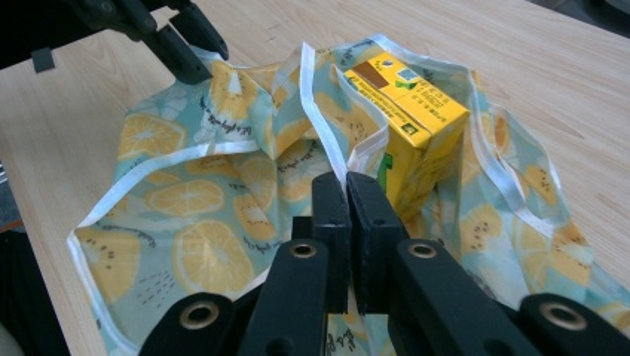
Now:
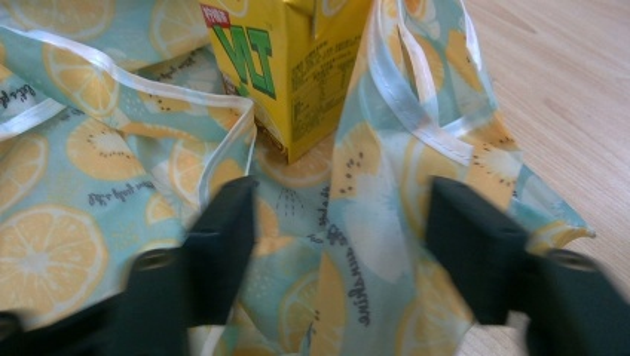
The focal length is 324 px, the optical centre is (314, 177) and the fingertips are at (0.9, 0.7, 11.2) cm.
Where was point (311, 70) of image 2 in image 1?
[414, 177]
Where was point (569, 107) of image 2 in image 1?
[622, 203]
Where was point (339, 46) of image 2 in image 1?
[434, 162]
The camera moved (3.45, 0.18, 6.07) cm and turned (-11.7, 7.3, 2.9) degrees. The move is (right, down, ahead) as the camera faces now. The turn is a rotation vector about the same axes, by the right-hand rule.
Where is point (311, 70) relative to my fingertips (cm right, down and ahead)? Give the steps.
In image 1: (414, 177)
Lens distortion: small
Without the rotation = (414, 177) rotated by (11.7, -7.3, -2.9) degrees = (370, 107)
Disparity in x = 370 - 311 = 59 px
Pixels from centre = 370 - 314 = 56 px
Depth = (focal length * move right - pixels from centre * move ahead) / disparity = (324 * 3.45 - 56 * 6.07) / 59 = (1117.8 - 339.92) / 59 = 777.88 / 59 = 13.2 cm
Right of the camera = (x - centre x) * depth / focal length = (311 - 314) * 13.2 / 324 = -0.1 cm
Down from the camera = (y - centre y) * depth / focal length = (70 - 177) * 13.2 / 324 = -4.4 cm
From the fingertips = (right, down, depth) - fingertips = (-0.1, -4.4, 13.2) - (0.9, 0.7, 11.2) = (-1.0, -5.1, 2.0) cm
If I closed now, would that point be between the fingertips? no
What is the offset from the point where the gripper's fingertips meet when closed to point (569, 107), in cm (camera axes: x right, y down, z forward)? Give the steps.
In image 1: (622, 203)
Lens distortion: small
Without the rotation = (622, 203) rotated by (11.7, -7.3, -2.9) degrees = (553, 124)
Disparity in y = 124 - 107 = 17 px
Pixels from centre = 124 - 177 = -53 px
Depth = (focal length * move down - pixels from centre * move ahead) / disparity = (324 * 0.18 - (-53) * 6.07) / 17 = (58.32 - (-321.71)) / 17 = 380.03 / 17 = 22.4 cm
Right of the camera ≈ 17.9 cm
Down from the camera ≈ -4.9 cm
From the fingertips = (right, down, depth) - fingertips = (17.9, -4.9, 22.4) - (0.9, 0.7, 11.2) = (17.0, -5.6, 11.2) cm
If I closed now, would that point be between the fingertips? no
